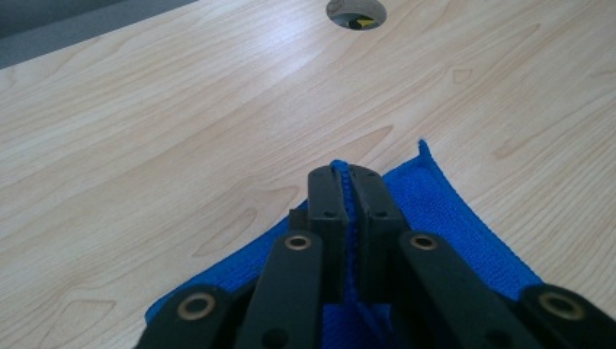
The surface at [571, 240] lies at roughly 16 cm from the camera.
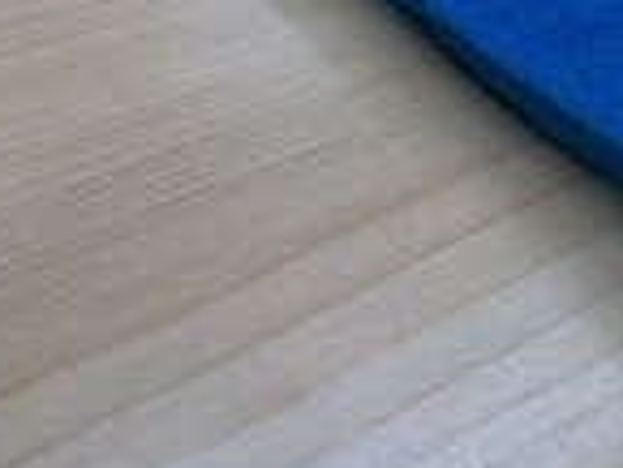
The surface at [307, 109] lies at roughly 18 cm from the camera.
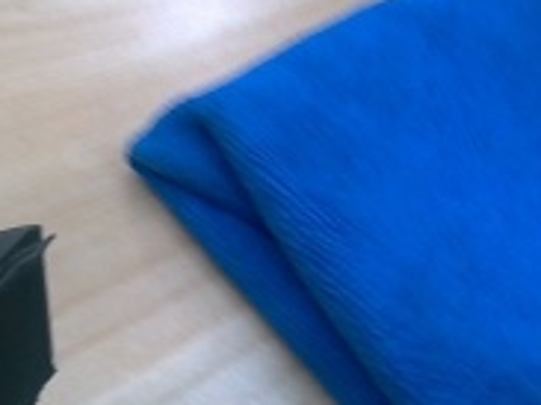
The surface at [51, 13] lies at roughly 20 cm from the camera.
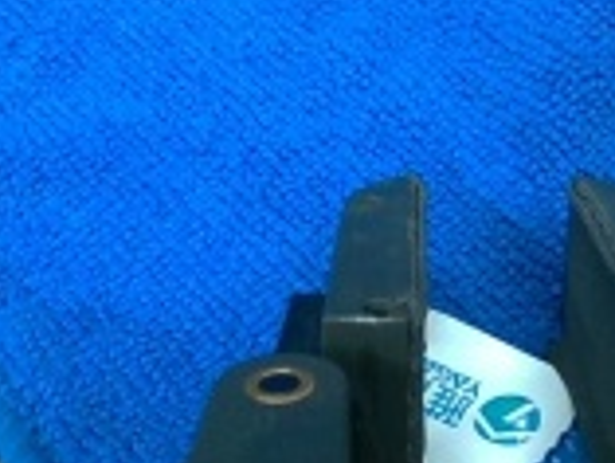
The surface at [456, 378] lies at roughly 9 cm from the camera.
